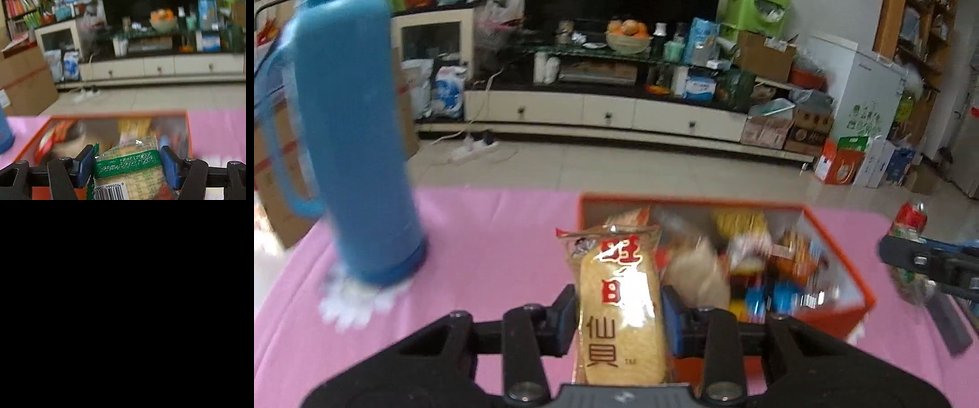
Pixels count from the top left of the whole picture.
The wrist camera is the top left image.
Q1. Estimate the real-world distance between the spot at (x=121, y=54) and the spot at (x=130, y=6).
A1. 0.48 meters

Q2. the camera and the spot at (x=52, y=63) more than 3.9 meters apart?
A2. No

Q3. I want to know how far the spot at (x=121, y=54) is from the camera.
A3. 1.64 meters

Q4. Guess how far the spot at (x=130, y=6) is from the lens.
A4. 1.69 meters

